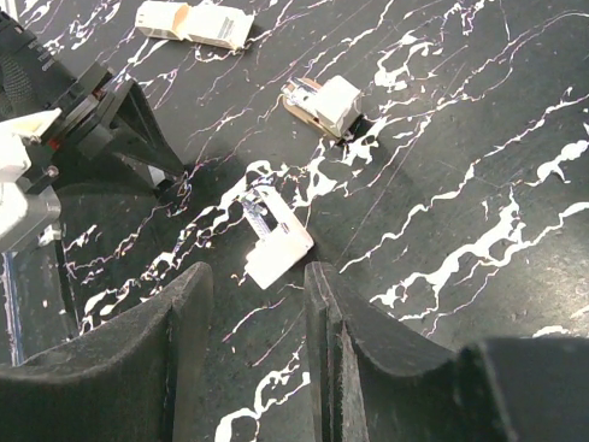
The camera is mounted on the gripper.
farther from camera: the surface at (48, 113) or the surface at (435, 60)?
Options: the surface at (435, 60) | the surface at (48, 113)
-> the surface at (435, 60)
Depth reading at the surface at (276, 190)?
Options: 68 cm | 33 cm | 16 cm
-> 33 cm
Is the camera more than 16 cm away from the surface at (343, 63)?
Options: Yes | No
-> Yes
